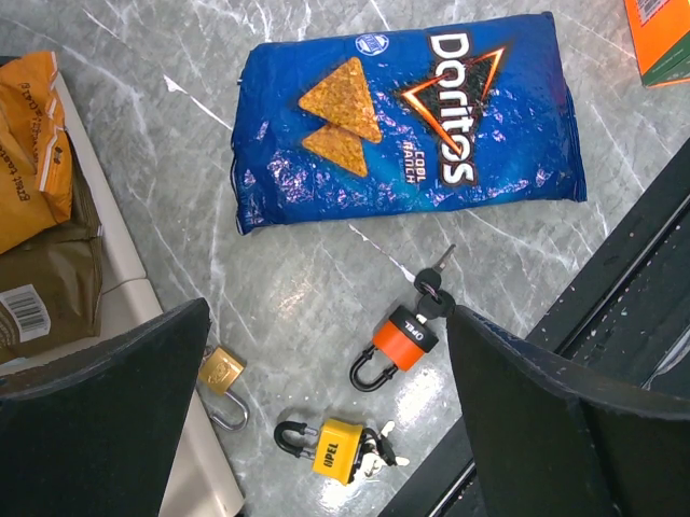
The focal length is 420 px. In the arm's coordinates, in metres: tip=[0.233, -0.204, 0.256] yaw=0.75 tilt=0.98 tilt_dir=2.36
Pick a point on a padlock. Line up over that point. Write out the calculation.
Padlock: pixel (403, 338)
Going straight down, the gripper lands at: (354, 306)
Offset right in the picture ≈ 0.043 m
Offset up in the picture ≈ -0.027 m
Picture right, in the arm's axes = (cos(yaw), sin(yaw)) = (cos(0.75), sin(0.75)) = (0.732, 0.682)
Picture up, in the arm's axes = (-sin(yaw), cos(yaw)) = (-0.682, 0.732)
Move = offset right × picture right + offset up × picture up = 0.043 × (0.732, 0.682) + (-0.027) × (-0.682, 0.732) = (0.050, 0.010) m
Goal = tip + move = (0.233, -0.204) + (0.050, 0.010) = (0.283, -0.194) m
Length of the move = √(0.050² + 0.010²) = 0.051 m
Lined up before moving (within 0.02 m)? 0.051 ≥ 0.02, so no
